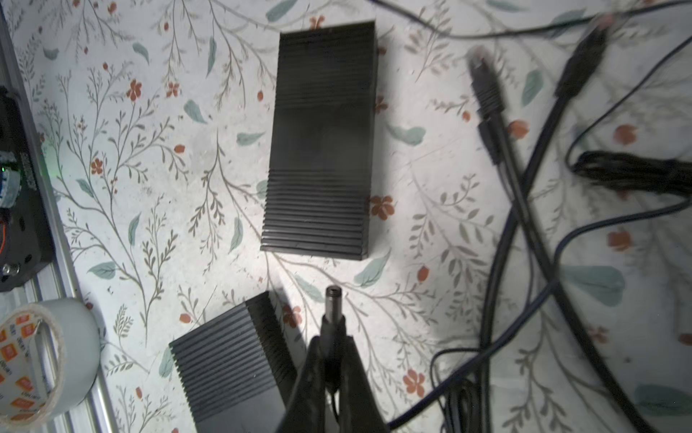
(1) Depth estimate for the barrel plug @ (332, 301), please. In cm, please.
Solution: 6.8 cm
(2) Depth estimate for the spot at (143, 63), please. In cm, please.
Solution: 23.4 cm
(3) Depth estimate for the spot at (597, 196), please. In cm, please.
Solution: 13.8 cm
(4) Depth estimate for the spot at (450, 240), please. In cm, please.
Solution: 15.4 cm
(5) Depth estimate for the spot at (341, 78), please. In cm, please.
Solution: 15.4 cm
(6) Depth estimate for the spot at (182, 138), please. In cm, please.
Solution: 21.3 cm
